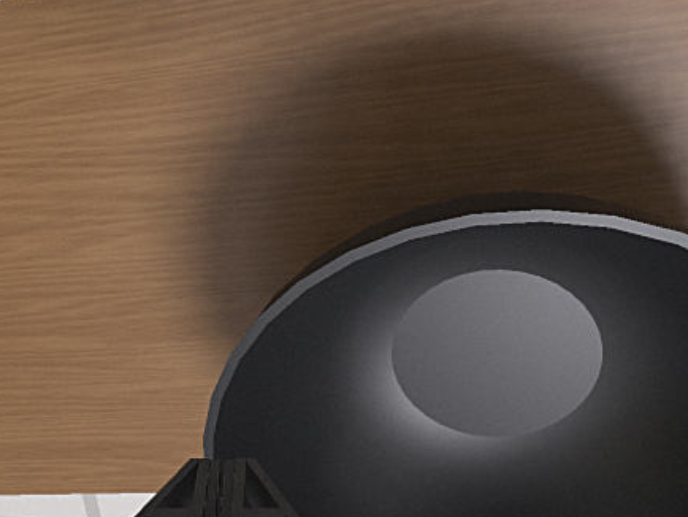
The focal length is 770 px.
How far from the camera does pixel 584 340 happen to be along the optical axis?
27.6 centimetres

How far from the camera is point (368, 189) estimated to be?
259mm

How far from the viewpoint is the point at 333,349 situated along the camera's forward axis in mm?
276

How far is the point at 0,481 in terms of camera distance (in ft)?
1.134

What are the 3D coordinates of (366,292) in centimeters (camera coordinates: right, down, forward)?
(0.8, 1.2, 26.6)

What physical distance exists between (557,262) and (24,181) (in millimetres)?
188

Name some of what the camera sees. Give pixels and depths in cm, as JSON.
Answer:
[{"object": "bowl", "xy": [527, 406], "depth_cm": 29.2}]

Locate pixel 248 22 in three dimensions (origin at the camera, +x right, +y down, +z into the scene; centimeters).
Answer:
(-3.0, -7.3, 23.4)

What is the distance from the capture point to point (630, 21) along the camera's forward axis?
0.226 meters

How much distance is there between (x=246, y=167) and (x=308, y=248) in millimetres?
37

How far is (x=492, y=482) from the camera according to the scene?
0.303m

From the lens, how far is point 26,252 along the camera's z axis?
0.283 m

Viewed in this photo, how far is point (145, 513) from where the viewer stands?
0.131 metres
